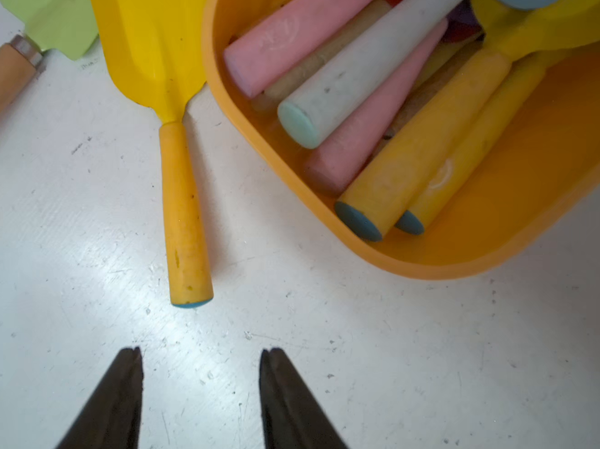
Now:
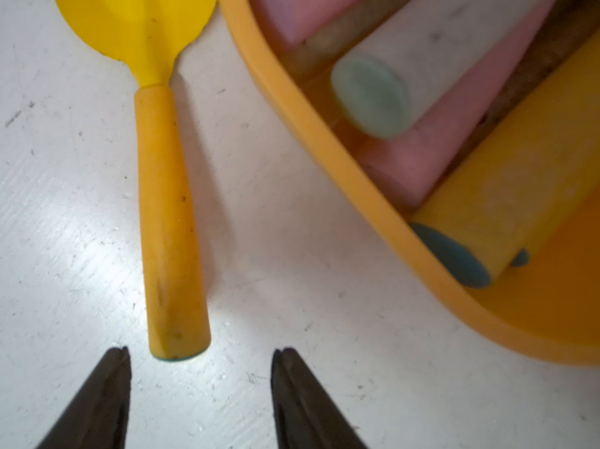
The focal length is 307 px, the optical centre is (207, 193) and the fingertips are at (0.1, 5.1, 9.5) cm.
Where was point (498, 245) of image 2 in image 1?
[381, 211]
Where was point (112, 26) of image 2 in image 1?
[144, 85]
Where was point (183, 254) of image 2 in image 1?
[192, 233]
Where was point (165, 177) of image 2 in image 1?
[179, 182]
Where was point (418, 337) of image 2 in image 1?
[374, 301]
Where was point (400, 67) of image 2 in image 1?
[307, 107]
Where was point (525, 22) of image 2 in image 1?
[397, 75]
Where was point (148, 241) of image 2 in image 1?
[169, 224]
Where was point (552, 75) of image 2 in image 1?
[424, 106]
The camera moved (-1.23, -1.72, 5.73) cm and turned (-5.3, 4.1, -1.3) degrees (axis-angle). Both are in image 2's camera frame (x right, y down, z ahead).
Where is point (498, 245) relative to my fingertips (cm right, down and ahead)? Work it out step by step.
Match in image 1: (381, 211)
Lens distortion: small
Without the rotation = (381, 211) rotated by (5.3, -4.1, 1.3) degrees = (353, 186)
Disparity in x = 353 - 498 = -145 px
Pixels from centre = 353 - 207 = 146 px
Depth = (focal length × move right - pixels from centre × move ahead) / disparity = (307 × (-1.23) - 146 × 5.73) / (-145) = (-377.61 - 836.58) / (-145) = -1214.19 / (-145) = 8.4 cm
Right of the camera = (x - centre x) × depth / focal length = (498 - 207) × 8.4 / 307 = 8.0 cm
Down from the camera = (y - centre y) × depth / focal length = (245 - 193) × 8.4 / 307 = 1.4 cm
From the fingertips = (right, down, depth) - fingertips = (8.0, 1.4, 8.4) - (0.1, 5.1, 9.5) = (7.9, -3.7, -1.1) cm
Between the fingers? no
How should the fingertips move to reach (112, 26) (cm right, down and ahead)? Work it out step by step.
Match in image 1: (144, 85)
Lens distortion: small
Without the rotation = (144, 85) rotated by (5.3, -4.1, 1.3) degrees = (121, 48)
Disparity in y = 48 - 26 = 22 px
Pixels from centre = 48 - 193 = -145 px
Depth = (focal length × move down - pixels from centre × move ahead) / disparity = (307 × (-1.72) - (-145) × 5.73) / 22 = (-528.04 - (-830.85)) / 22 = 302.81 / 22 = 13.8 cm
Right of the camera ≈ -4.3 cm
Down from the camera ≈ -7.0 cm
From the fingertips = (right, down, depth) - fingertips = (-4.3, -7.0, 13.8) - (0.1, 5.1, 9.5) = (-4.4, -12.1, 4.3) cm
Between the fingers? no
